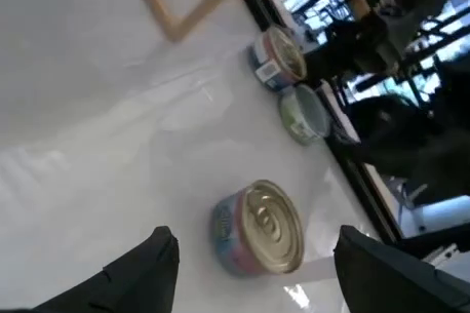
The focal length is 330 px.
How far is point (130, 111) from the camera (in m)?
0.276
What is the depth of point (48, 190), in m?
0.204
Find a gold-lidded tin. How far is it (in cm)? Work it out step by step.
Pixel: (257, 225)
Edge pixels: (255, 182), (259, 273)
Apparent size = sqrt((259 - 255)**2 + (273 - 182)**2) = 91 px
Real size ~ 7.7 cm
Depth = focal length * real size / apparent size = 330 * 7.7 / 91 = 27.9 cm
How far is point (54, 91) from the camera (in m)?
0.230
